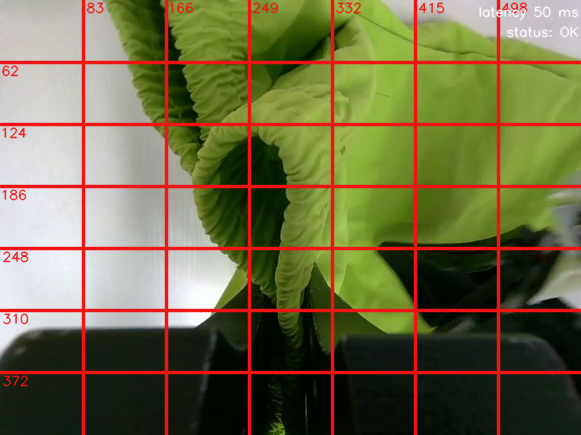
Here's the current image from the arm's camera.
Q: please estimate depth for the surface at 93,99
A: 27.8 centimeters.
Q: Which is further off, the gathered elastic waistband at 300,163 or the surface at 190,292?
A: The surface at 190,292.
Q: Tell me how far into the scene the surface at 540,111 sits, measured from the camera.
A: 30.4 centimeters.
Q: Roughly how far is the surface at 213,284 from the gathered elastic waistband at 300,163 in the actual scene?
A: 28.4 centimeters.
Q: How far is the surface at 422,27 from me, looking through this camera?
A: 26.6 centimeters.
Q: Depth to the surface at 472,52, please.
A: 28.0 centimeters.
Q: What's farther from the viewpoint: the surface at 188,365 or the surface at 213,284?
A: The surface at 213,284.
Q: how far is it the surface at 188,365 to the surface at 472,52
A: 32.7 centimeters.
